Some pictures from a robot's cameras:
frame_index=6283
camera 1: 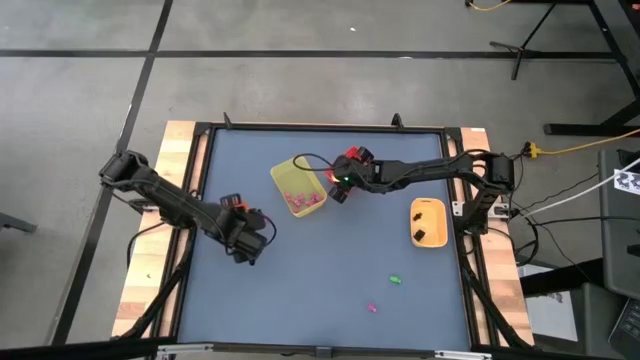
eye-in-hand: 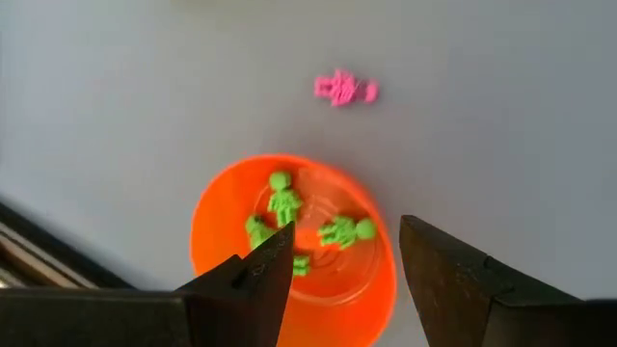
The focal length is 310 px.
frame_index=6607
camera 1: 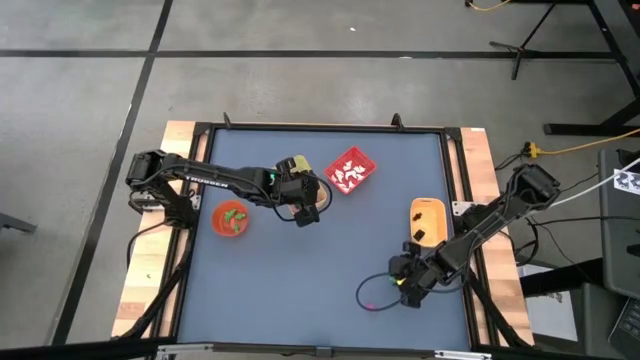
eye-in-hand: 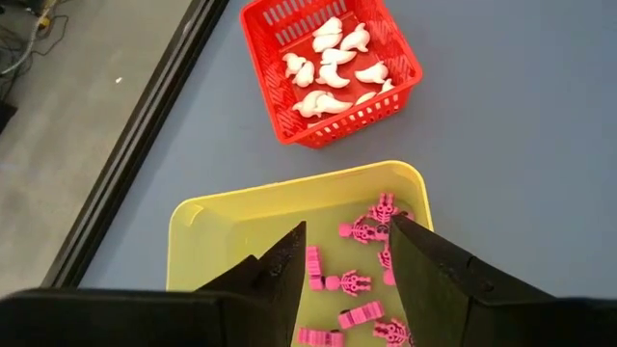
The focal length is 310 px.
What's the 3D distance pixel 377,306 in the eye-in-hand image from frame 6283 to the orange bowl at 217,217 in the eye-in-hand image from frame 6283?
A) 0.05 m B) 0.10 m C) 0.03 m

B

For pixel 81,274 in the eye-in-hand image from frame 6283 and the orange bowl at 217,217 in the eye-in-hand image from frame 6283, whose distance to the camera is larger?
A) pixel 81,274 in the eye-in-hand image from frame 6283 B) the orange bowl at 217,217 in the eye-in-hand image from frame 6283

A

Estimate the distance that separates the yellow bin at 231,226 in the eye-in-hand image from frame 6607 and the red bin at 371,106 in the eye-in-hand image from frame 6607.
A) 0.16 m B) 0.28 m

A

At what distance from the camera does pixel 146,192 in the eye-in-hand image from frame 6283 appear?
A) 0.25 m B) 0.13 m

A

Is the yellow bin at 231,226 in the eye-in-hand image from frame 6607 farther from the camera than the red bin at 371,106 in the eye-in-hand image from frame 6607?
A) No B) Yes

B

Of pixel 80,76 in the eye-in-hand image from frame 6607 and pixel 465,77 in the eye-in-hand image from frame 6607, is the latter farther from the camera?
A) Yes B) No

B

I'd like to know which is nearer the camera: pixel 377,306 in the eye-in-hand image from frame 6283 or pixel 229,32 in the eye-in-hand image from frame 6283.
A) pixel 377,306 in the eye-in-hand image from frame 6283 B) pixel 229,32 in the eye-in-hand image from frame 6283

A

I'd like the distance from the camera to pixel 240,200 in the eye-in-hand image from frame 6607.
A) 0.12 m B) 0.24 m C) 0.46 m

B

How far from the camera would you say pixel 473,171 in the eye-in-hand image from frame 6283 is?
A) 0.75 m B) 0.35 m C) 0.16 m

C

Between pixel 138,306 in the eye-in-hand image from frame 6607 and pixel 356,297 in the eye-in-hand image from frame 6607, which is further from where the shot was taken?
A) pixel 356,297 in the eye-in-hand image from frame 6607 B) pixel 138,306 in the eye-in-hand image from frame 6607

A

